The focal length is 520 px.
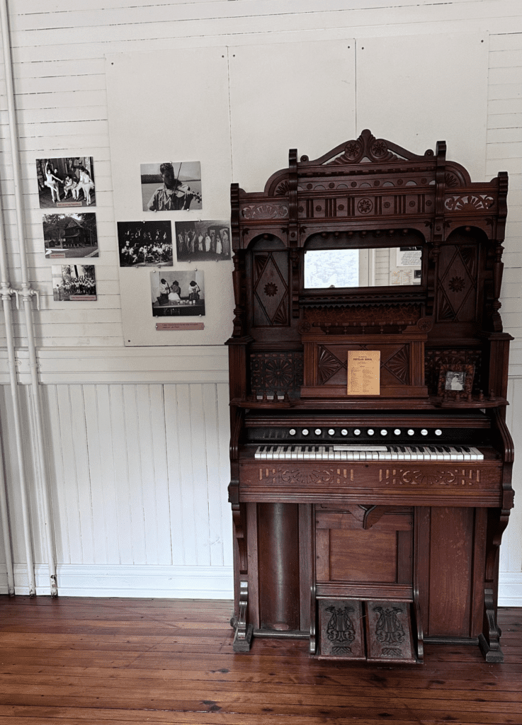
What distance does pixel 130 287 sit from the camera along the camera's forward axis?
3.05 m

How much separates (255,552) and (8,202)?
97.2 inches

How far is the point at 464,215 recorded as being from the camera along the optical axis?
2498 millimetres

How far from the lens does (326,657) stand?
251cm

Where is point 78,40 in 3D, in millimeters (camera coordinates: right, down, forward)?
(-1022, -1807, 2900)

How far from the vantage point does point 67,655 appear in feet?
8.72

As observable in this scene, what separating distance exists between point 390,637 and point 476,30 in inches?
123

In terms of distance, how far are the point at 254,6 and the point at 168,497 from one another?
2.80 m

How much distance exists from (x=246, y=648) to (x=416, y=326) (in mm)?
1827

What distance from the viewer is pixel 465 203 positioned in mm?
2498

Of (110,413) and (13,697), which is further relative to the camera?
(110,413)

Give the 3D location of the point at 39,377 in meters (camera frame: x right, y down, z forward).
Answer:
(-1.36, 0.09, 3.16)

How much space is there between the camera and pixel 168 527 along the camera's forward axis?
316 centimetres

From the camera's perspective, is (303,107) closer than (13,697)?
No

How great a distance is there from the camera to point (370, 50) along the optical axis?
2744 mm

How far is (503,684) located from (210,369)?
2.12 meters

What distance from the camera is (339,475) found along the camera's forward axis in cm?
243

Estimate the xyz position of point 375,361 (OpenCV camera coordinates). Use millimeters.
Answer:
(545, -5, 2469)

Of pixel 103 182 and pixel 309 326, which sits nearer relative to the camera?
pixel 309 326

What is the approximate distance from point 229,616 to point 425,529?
4.03 ft

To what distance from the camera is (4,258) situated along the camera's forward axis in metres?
3.05
